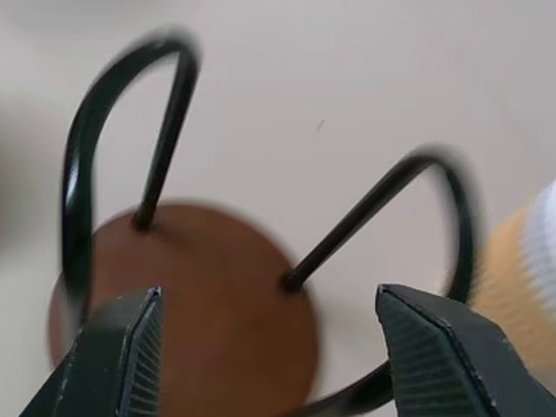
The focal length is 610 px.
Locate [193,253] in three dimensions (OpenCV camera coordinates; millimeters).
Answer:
(-34, 18, 241)

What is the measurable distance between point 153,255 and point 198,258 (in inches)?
0.71

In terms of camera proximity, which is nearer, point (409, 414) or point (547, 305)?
point (409, 414)

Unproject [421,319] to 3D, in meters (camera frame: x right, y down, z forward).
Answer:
(0.020, 0.015, 0.086)

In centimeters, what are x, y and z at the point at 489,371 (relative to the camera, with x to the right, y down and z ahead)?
(2.5, 1.9, 7.3)

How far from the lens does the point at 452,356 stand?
76 mm

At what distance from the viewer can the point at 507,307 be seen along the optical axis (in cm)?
23.1

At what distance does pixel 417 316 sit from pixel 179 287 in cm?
15.7

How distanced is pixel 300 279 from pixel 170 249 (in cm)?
5.5

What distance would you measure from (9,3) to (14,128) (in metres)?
0.064

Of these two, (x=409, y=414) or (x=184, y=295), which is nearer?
(x=409, y=414)

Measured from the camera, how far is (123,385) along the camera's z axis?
0.068m

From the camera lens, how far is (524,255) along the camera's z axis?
8.66 inches

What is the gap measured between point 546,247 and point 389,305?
13.1cm

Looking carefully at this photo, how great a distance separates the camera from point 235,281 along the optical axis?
24.2 cm

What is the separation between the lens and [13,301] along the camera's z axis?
0.216 m

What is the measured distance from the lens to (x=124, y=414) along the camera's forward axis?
6.4 centimetres

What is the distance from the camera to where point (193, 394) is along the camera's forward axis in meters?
0.219

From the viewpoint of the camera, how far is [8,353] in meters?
0.208

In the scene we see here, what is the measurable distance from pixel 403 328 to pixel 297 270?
160mm
